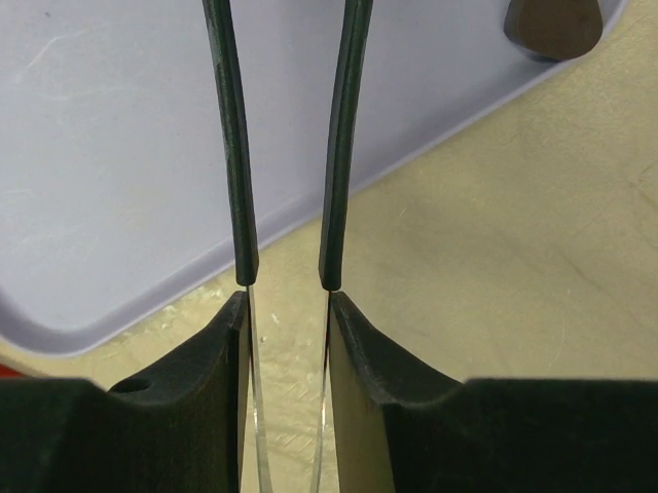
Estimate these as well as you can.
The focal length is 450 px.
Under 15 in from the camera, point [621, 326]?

yes

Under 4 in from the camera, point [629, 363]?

no

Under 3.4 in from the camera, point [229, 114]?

no

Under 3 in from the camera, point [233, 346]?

no

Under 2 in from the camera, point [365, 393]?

no

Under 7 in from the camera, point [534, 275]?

no

